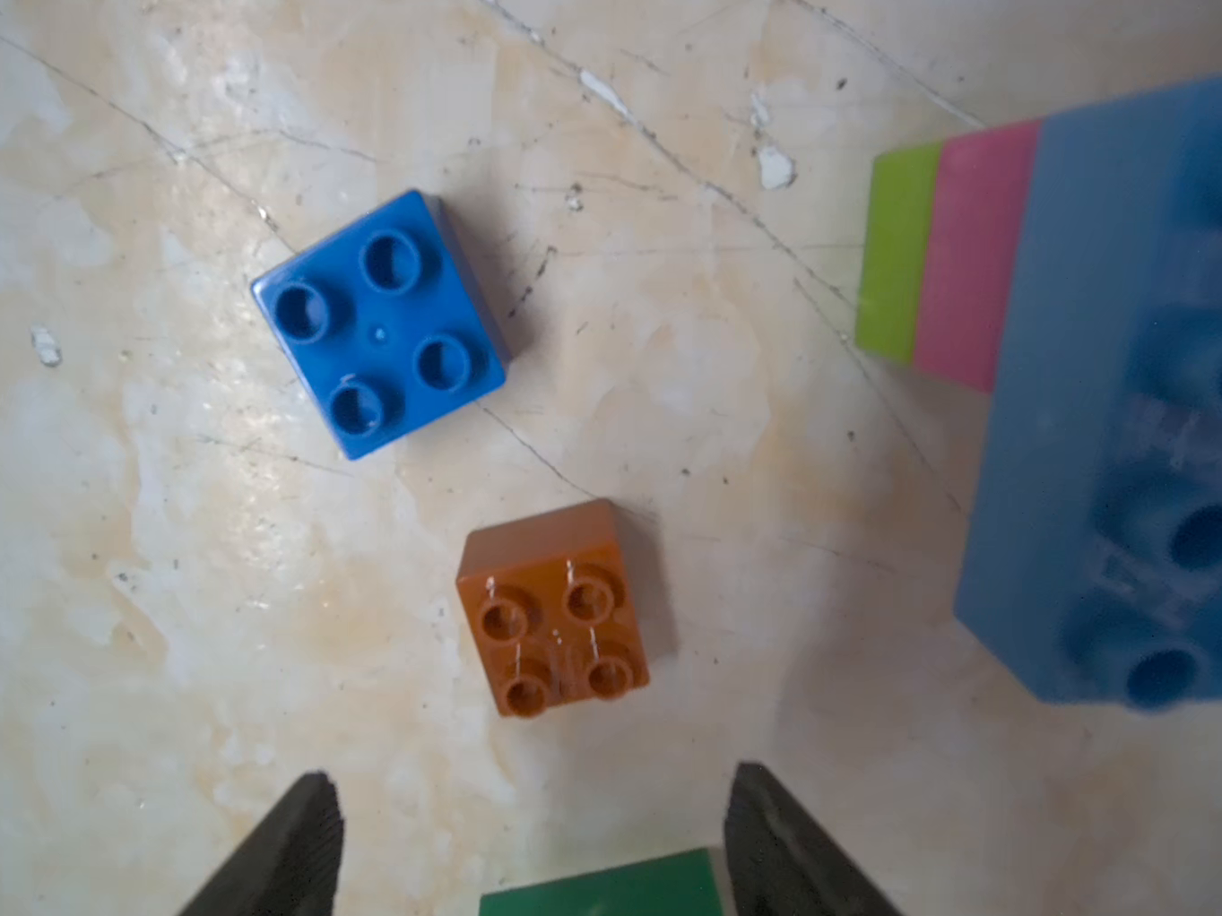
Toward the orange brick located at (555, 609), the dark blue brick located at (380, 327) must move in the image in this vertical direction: down.
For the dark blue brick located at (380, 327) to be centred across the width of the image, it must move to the right.
